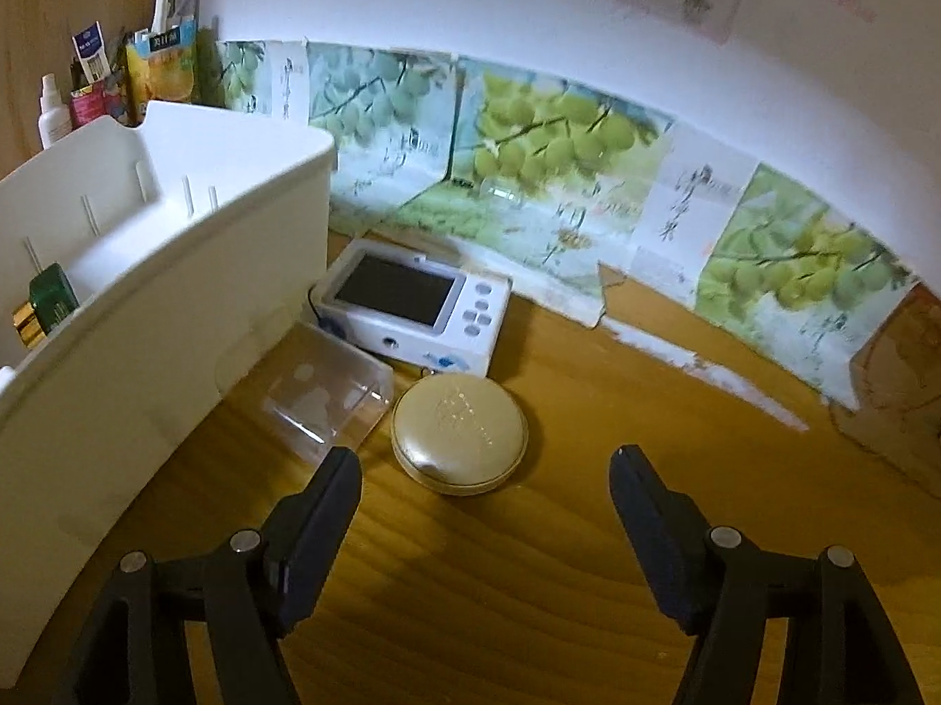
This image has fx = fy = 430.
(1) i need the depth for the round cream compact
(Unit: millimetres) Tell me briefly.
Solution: 164 millimetres, roughly.
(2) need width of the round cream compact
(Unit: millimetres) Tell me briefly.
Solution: Around 54 millimetres across.
